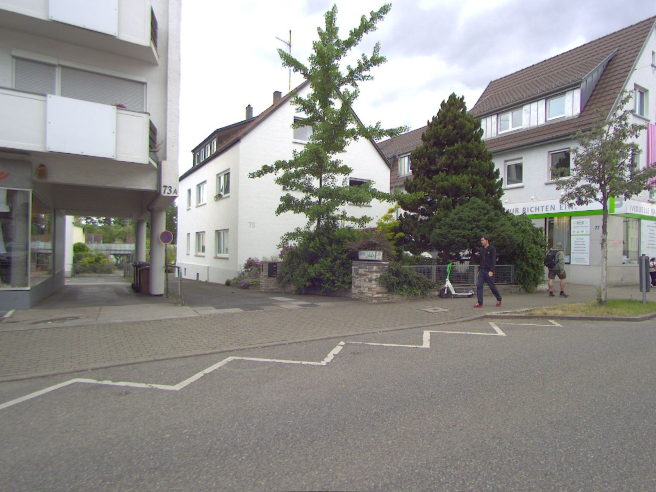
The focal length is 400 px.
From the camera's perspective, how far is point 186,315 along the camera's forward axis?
8.40 meters

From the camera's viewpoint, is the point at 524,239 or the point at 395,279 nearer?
the point at 395,279

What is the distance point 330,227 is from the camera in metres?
14.0

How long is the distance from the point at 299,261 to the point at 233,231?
7.07m

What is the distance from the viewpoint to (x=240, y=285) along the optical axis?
16975 mm

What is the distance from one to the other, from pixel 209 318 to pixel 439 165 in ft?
40.7

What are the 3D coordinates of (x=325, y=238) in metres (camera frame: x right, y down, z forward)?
(-0.09, -0.22, 13.40)

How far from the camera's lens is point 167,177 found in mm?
10711

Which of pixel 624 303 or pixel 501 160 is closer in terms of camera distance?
pixel 624 303

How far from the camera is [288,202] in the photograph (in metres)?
13.2

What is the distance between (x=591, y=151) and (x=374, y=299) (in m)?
6.96

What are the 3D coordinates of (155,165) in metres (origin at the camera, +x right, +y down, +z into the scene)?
(-4.64, -2.09, 10.79)

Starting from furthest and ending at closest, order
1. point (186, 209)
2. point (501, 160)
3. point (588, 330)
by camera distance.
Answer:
point (186, 209), point (501, 160), point (588, 330)

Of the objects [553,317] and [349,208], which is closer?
[553,317]

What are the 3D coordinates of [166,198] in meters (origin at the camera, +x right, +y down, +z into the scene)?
(-4.65, -1.30, 11.55)

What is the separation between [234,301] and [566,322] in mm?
7675

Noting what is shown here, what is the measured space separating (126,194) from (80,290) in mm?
3884

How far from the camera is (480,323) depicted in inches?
346

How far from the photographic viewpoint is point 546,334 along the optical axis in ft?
24.8

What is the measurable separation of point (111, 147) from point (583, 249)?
62.6 ft

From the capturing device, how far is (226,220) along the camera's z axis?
20.7 meters

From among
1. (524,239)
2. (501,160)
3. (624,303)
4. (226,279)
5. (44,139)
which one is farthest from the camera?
(501,160)

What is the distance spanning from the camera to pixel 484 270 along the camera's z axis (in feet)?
35.8
